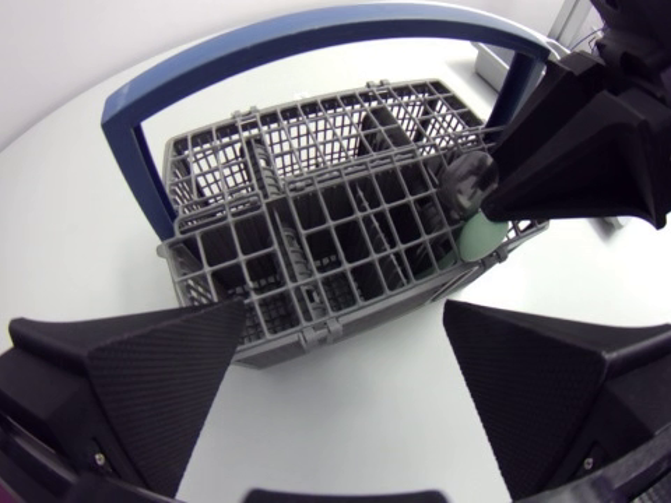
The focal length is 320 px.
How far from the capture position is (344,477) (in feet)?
0.685

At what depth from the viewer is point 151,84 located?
0.075 meters

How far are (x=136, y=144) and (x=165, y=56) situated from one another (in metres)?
0.488

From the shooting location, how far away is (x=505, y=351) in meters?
0.067

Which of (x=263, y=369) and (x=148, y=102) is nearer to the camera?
(x=148, y=102)

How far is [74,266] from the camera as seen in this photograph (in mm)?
261

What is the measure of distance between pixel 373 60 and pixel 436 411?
0.459 meters

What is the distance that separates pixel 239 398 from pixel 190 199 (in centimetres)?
16.2

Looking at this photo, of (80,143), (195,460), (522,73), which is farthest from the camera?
(80,143)

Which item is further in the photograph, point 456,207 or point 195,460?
point 195,460

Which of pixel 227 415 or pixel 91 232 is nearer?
pixel 227 415

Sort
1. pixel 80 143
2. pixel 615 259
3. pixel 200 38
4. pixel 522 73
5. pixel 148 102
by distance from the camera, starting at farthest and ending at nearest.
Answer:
pixel 200 38
pixel 80 143
pixel 615 259
pixel 522 73
pixel 148 102

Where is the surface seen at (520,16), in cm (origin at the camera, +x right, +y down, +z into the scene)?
(63.9, -80.0, 72.4)

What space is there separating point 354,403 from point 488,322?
7.53 inches

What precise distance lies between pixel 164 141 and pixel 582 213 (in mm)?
403

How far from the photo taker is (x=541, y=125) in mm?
126

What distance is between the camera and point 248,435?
0.718ft

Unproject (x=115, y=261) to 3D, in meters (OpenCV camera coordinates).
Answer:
(-0.225, 0.015, 0.268)

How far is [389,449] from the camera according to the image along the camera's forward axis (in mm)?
220

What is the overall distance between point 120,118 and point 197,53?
0.104 ft

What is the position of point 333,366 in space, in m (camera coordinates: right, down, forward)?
(-0.002, 0.094, 0.246)

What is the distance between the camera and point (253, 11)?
45.4 cm

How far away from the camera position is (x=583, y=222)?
0.317 m
